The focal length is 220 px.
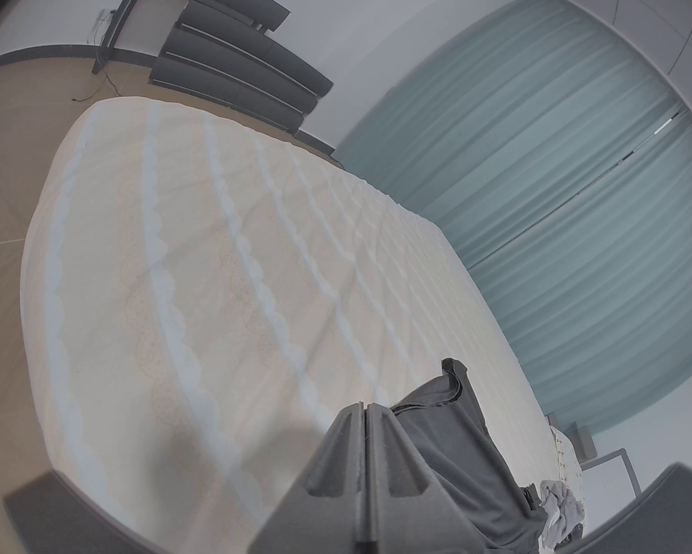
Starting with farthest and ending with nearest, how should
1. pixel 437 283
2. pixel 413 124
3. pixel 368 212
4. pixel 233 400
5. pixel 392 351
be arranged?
pixel 413 124 → pixel 437 283 → pixel 368 212 → pixel 392 351 → pixel 233 400

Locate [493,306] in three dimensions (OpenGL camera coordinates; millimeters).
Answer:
(983, -186, -1312)

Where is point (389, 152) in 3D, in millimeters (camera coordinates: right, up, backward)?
(342, 1034, -1708)

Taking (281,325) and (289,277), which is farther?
(289,277)

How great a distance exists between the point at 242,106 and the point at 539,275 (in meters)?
2.271

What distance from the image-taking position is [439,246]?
36.22 inches

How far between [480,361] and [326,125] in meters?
2.047

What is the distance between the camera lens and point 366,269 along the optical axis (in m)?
0.326

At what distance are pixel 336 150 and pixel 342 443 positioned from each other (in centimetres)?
232.2

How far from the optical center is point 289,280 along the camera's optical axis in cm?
21.3

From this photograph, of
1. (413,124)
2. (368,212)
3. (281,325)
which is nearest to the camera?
(281,325)

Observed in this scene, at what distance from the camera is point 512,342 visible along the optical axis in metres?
1.235

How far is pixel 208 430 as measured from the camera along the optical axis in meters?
0.101

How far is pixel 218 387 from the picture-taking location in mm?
120

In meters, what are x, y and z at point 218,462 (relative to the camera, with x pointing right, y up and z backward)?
(-0.074, -0.102, -0.093)

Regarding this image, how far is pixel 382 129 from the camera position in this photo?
1.728 meters

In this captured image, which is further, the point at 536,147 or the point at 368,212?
the point at 536,147

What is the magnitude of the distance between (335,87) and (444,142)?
94.7 centimetres

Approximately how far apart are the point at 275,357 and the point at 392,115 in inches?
83.82

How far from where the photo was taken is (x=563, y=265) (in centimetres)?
103.1

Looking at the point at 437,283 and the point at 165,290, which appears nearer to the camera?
the point at 165,290

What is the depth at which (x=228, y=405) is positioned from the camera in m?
0.117

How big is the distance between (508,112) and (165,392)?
2.016 meters
